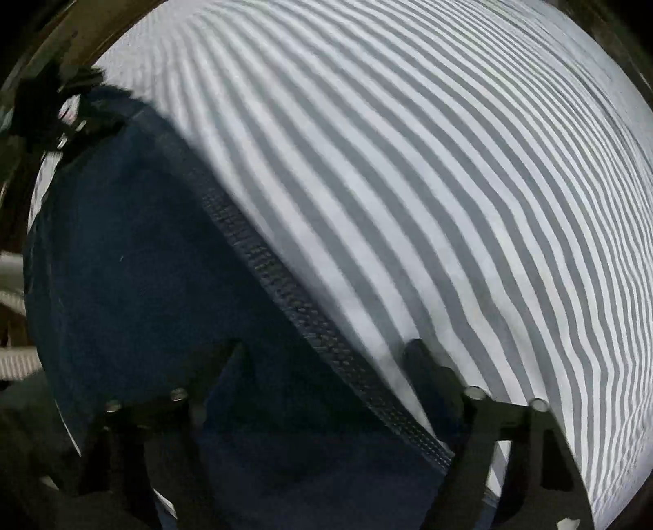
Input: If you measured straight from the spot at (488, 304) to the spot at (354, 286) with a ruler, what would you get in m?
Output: 0.072 meters.
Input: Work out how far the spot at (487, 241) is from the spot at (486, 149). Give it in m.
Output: 0.060 meters.
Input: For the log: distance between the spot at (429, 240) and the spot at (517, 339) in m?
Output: 0.075 meters.
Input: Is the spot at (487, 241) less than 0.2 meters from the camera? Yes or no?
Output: Yes.
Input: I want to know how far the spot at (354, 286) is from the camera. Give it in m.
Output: 0.122 meters.
